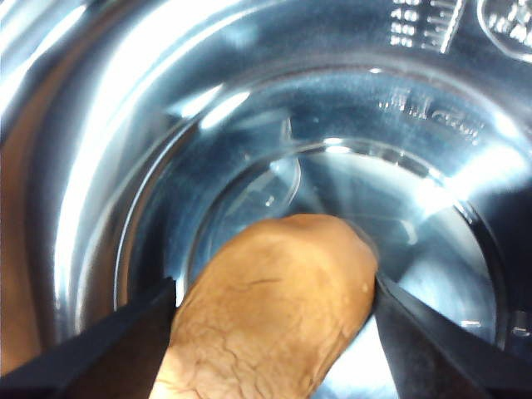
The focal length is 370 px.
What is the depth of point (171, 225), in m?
0.172
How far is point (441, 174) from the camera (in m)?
0.145
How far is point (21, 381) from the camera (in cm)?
6.8
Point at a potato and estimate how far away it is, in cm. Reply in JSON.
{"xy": [279, 302], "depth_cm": 10.3}
